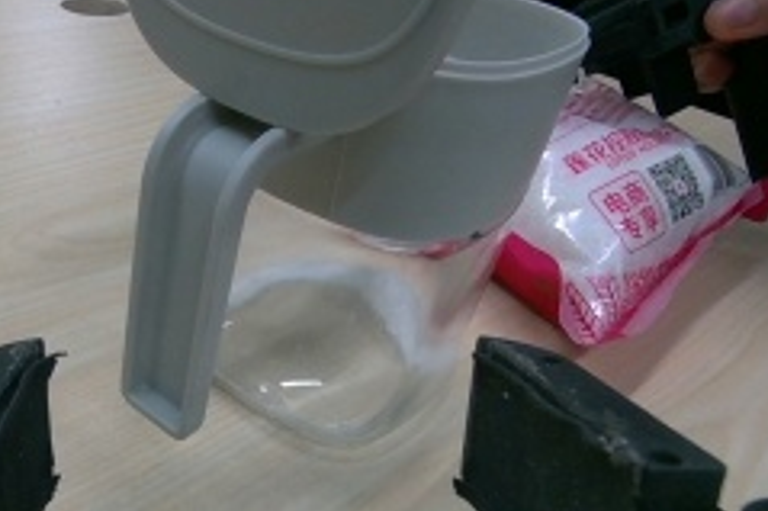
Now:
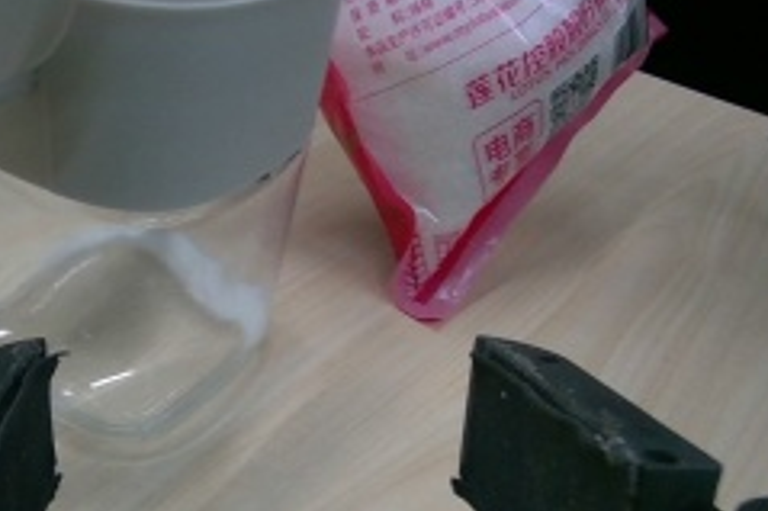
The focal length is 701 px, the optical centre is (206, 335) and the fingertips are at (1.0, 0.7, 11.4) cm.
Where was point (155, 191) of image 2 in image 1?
[412, 223]
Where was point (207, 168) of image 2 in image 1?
[455, 209]
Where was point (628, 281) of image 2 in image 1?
out of view
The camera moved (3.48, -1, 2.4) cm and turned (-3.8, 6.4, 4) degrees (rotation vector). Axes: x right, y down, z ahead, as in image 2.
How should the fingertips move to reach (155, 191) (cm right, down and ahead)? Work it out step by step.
Same point in image 1: (412, 223)
Lens distortion: small
With the camera's turn undone = (412, 223) rotated by (3.8, -6.4, -4) degrees = (322, 167)
Shift in x = 322 - 155 = 167 px
Pixels from centre = 322 - 206 = 116 px
Depth = (focal length × move right - pixels from centre × move ahead) / shift = (701 × 3.48 - 116 × 2.4) / 167 = (2439.48 - 278.4) / 167 = 2161.08 / 167 = 12.9 cm
Right of the camera = (x - centre x) × depth / focal length = (155 - 206) × 12.9 / 701 = -0.9 cm
Down from the camera = (y - centre y) × depth / focal length = (191 - 335) × 12.9 / 701 = -2.6 cm
From the fingertips = (right, down, depth) - fingertips = (-0.9, -2.6, 12.9) - (1.0, 0.7, 11.4) = (-1.9, -3.3, 1.5) cm
Between the fingers? no
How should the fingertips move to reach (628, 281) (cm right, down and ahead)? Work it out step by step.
Same point in image 1: out of view, so can't triangulate
Depth ≈ 25.6 cm
Right of the camera ≈ 15.6 cm
Down from the camera ≈ -2.0 cm
From the fingertips = (right, down, depth) - fingertips = (15.6, -2.0, 25.6) - (1.0, 0.7, 11.4) = (14.6, -2.7, 14.2) cm
Between the fingers? no
